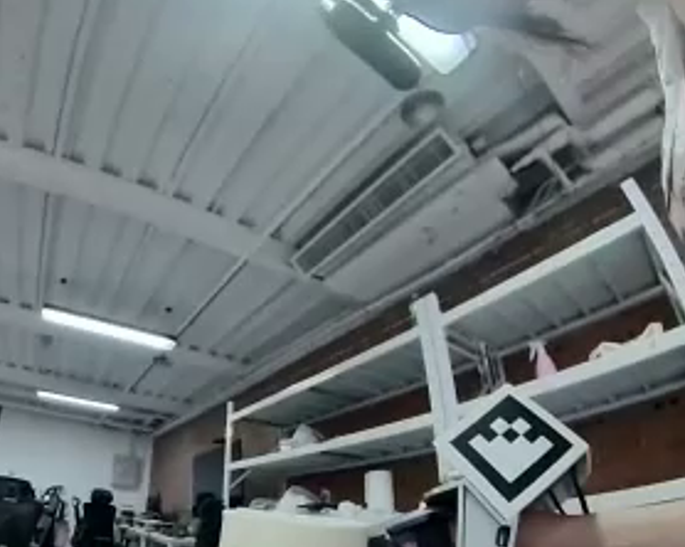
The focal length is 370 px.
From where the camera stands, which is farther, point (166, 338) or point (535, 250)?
point (166, 338)

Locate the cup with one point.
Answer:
(314, 538)

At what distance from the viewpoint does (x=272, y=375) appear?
3.940m

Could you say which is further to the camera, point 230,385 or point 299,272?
point 230,385

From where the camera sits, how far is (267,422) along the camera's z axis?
3.086 metres

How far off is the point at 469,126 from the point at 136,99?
182.7cm

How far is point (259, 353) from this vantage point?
4346 mm

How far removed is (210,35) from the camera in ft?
5.430

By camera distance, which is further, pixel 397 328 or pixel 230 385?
pixel 230 385

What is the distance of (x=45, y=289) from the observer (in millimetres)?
2815

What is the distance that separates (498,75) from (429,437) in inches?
77.01

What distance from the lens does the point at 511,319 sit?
1.841 metres

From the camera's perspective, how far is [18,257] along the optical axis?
7.968ft

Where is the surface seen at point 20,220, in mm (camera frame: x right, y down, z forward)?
(-2290, -553, 2170)

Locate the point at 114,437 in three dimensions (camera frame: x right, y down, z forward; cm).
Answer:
(-351.8, 246.7, 467.6)

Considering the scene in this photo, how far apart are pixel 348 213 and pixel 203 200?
95.5 cm

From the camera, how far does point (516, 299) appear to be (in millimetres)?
1696

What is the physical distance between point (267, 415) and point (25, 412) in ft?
13.644
